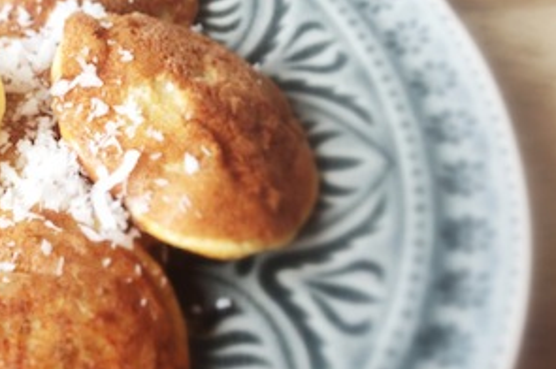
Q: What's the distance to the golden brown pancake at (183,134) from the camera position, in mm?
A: 333 mm
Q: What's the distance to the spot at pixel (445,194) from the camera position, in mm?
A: 340 mm
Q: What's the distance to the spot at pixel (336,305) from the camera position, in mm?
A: 330 mm
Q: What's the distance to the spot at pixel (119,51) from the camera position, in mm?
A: 343 mm
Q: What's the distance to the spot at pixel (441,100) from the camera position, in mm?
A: 356 mm
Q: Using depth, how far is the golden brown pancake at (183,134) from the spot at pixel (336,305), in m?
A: 0.053 m
